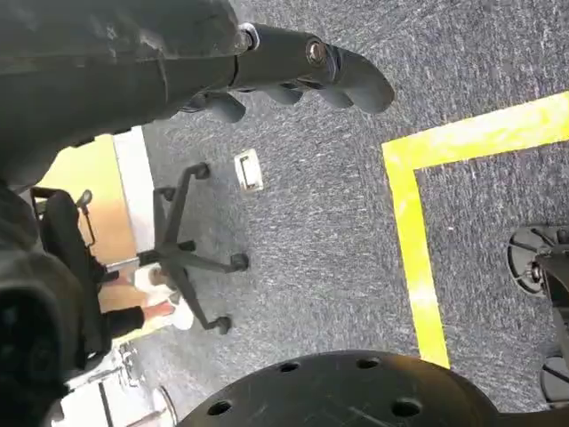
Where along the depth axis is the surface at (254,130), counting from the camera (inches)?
41 in
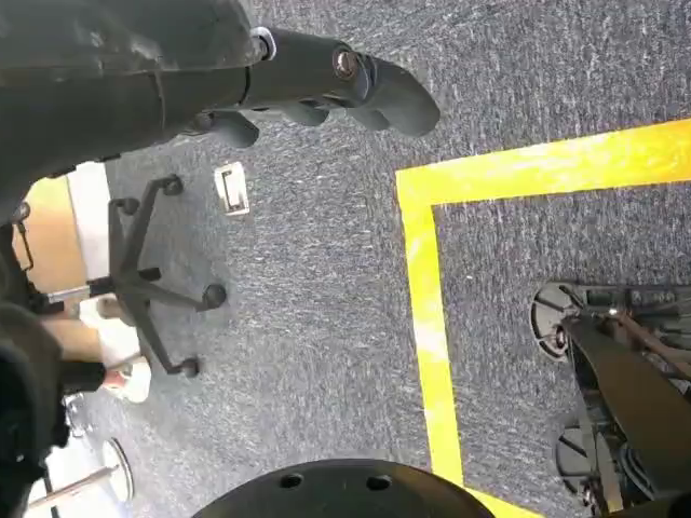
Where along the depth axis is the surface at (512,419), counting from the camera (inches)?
27 in
